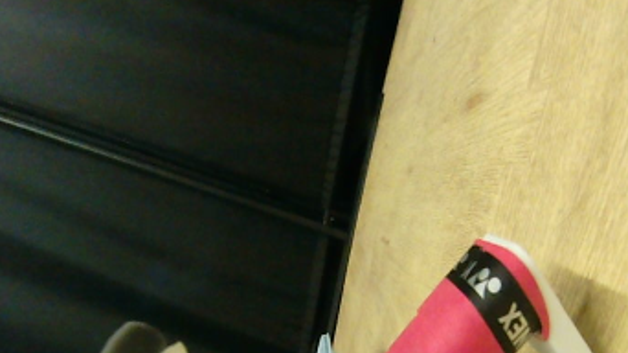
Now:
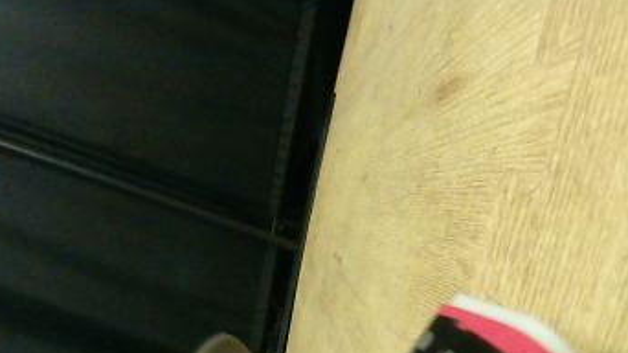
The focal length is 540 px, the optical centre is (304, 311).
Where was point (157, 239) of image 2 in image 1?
[223, 231]
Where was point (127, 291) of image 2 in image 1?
[198, 277]
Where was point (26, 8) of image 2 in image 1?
[112, 28]
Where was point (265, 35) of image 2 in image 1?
[321, 44]
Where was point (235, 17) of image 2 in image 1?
[294, 29]
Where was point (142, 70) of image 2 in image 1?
[211, 80]
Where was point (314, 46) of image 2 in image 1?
[366, 53]
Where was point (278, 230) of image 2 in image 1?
[329, 222]
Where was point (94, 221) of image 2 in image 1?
[170, 215]
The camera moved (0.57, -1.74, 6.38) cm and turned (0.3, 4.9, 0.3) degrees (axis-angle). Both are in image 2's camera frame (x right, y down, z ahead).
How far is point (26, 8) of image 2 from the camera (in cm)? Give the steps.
Same point in image 1: (112, 28)
Lens distortion: small
Without the rotation = (112, 28) rotated by (-0.3, -4.9, -0.3) degrees = (57, 23)
Parallax in x = 57 - 26 = 31 px
Pixels from centre = 57 - 304 = -247 px
Depth = (focal length × move right - pixels from centre × move ahead) / parallax = (540 × 0.57 - (-247) × 6.38) / 31 = (307.8 - (-1575.86)) / 31 = 1883.66 / 31 = 60.8 cm
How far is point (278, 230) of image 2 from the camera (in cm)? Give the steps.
Same point in image 1: (329, 222)
Lens distortion: small
Without the rotation = (329, 222) rotated by (-0.3, -4.9, -0.3) degrees = (282, 225)
Parallax in y = 225 - 230 = -5 px, too small to triangulate
Depth ≈ 63.4 cm
